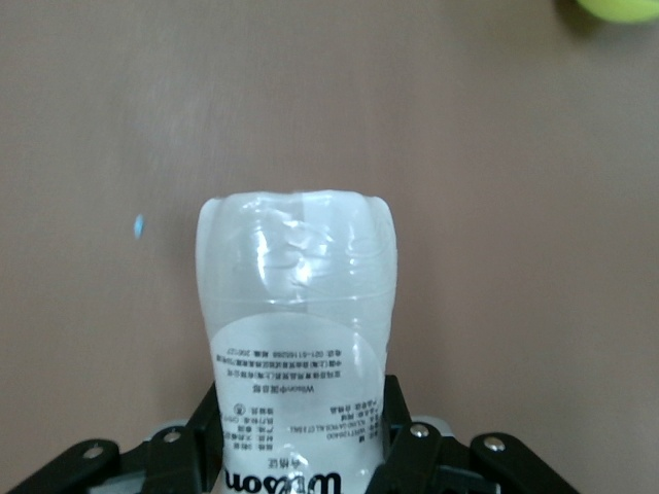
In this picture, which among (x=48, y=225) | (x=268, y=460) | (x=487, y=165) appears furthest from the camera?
(x=487, y=165)

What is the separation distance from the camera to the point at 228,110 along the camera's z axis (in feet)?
0.61

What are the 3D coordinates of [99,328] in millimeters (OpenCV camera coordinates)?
(-107, 37, 182)

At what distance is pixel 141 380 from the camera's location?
7.33 inches

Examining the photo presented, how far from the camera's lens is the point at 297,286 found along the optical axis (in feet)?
0.38

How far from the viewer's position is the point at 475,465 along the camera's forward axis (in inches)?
4.11

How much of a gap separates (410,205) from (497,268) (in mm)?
60

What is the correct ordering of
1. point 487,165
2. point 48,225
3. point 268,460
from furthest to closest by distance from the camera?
1. point 487,165
2. point 48,225
3. point 268,460

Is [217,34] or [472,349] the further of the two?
[472,349]

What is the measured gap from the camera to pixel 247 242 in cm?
11.6

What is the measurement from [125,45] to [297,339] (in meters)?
0.16

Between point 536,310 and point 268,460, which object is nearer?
point 268,460

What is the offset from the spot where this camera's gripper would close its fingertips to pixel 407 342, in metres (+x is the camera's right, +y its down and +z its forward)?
(0.050, -0.011, 0.044)

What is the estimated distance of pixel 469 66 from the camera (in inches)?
8.09

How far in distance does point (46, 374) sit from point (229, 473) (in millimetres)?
119

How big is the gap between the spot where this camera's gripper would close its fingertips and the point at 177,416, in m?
0.07

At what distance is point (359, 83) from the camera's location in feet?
0.64

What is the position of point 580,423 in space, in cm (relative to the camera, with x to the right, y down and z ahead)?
(14.4, 10.2, 23.0)

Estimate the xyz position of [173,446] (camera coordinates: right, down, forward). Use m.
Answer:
(-0.044, 0.054, 0.109)

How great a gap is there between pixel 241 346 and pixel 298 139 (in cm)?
11.3

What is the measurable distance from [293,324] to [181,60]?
14.0 cm

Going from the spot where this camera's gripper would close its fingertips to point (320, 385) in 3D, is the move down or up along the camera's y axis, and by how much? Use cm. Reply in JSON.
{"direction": "up", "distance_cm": 2.1}

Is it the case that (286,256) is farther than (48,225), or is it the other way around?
(48,225)

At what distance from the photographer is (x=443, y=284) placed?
210 millimetres

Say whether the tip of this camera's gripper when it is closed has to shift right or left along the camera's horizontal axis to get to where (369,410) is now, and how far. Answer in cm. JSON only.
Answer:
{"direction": "right", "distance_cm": 2.2}

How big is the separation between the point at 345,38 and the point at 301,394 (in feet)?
0.55

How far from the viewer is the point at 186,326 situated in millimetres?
188
